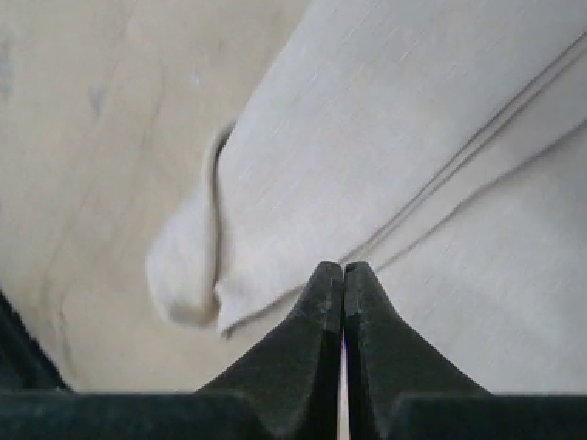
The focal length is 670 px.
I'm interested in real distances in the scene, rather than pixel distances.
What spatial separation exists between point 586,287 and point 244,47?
0.166 m

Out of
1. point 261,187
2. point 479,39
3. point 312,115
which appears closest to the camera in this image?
point 479,39

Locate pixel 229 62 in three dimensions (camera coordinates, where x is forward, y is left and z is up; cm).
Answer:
(28.7, 2.7, 6.7)

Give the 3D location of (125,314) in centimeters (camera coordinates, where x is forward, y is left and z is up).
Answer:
(37.2, 8.9, -5.1)

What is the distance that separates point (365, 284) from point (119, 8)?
0.263 meters

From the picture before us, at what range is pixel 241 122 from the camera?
27.7cm

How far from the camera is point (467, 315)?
22.1 cm

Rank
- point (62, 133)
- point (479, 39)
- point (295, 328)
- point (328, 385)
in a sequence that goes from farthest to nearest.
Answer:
point (62, 133)
point (479, 39)
point (295, 328)
point (328, 385)

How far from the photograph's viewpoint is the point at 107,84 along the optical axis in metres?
0.356

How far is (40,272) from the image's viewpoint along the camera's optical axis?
0.438 meters

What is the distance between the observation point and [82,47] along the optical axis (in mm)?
367

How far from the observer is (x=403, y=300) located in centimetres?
23.9

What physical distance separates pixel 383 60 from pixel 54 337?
0.302m

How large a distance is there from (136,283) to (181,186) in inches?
2.73

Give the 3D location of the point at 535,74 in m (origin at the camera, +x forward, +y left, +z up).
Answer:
(0.193, -0.072, 0.043)

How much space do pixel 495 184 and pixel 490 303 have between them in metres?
0.039

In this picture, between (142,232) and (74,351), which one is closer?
(142,232)

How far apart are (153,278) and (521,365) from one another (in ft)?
0.623

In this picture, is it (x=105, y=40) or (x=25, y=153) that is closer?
(x=105, y=40)

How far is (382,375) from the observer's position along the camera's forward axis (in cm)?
8.4

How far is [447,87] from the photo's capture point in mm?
215

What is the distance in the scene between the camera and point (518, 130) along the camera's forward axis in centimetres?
19.8

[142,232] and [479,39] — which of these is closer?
[479,39]
